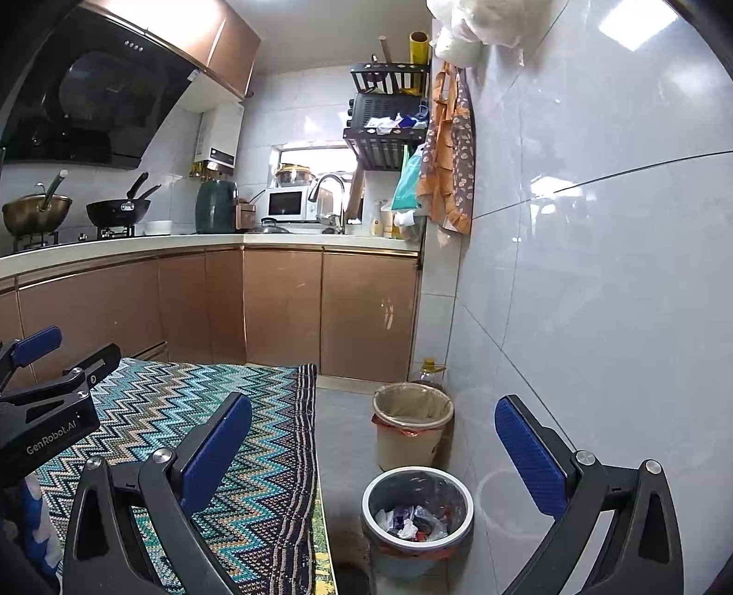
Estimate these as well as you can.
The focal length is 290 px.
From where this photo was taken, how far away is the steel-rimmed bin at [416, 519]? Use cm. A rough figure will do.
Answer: approximately 55 cm
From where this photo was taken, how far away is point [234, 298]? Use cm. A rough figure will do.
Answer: approximately 137 cm
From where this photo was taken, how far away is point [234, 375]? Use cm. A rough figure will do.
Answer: approximately 62 cm
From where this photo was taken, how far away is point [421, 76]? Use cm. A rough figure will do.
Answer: approximately 113 cm
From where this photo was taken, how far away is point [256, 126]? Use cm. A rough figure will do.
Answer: approximately 182 cm
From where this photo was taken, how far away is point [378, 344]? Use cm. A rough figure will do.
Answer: approximately 139 cm
